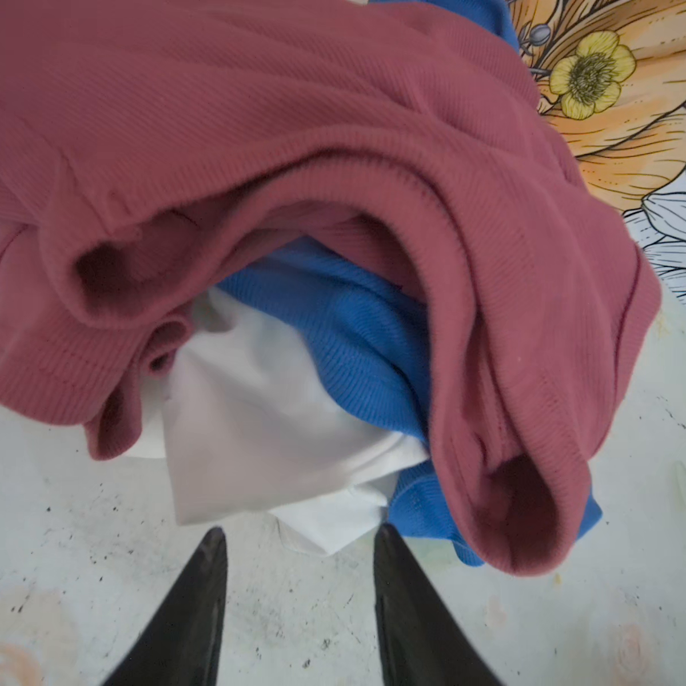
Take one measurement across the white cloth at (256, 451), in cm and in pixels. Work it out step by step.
Actual size ≈ 5.0 cm
Opposite edges: (204, 521), (316, 372)
Size in the image = √((316 - 204)² + (521 - 372)²) = 186 px
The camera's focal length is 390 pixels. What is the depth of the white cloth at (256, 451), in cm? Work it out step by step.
Depth = focal length · actual size / size in the image = 390 · 5.0 / 186 = 10.5 cm
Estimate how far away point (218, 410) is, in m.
0.10
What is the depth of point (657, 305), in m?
0.14
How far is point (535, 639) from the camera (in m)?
0.24
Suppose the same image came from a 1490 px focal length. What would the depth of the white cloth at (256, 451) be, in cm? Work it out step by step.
Depth = focal length · actual size / size in the image = 1490 · 5.0 / 186 = 40.1 cm
